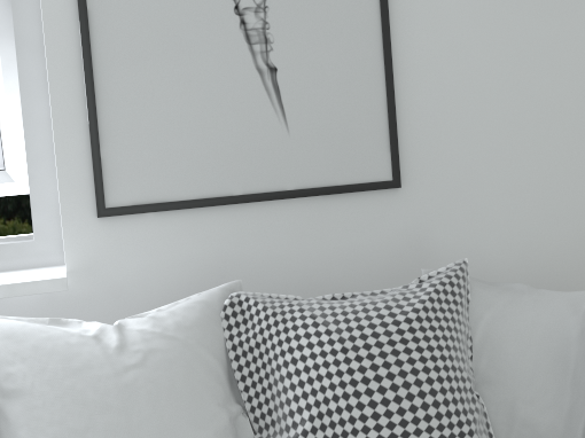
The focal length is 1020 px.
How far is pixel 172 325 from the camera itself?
198 centimetres

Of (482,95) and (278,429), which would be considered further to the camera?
(482,95)

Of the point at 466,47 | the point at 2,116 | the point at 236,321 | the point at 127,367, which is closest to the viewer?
the point at 127,367

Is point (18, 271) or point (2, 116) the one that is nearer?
point (18, 271)

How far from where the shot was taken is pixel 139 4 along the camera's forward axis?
7.50 feet

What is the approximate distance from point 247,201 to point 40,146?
0.50 meters

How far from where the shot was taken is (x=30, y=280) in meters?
2.24

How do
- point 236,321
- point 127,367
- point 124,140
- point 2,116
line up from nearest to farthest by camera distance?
point 127,367, point 236,321, point 124,140, point 2,116

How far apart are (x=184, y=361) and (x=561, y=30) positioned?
1309 mm

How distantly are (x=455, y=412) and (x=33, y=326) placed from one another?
816 millimetres

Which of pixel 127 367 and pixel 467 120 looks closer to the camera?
pixel 127 367

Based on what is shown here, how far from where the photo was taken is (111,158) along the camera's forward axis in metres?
2.30

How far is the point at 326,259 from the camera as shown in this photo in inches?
96.3

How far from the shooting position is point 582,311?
207 cm

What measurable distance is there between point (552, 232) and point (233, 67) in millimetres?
920

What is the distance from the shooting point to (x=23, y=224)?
21.4ft

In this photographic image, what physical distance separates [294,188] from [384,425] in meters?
0.72

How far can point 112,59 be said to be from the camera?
7.49ft

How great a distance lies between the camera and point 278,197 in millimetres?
2390

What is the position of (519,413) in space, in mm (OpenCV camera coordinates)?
(452, 387, 2023)

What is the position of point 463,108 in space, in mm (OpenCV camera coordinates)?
(425, -274, 2494)

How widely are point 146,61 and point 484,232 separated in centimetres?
93

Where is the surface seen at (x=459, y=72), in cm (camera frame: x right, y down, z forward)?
(41, -36, 248)
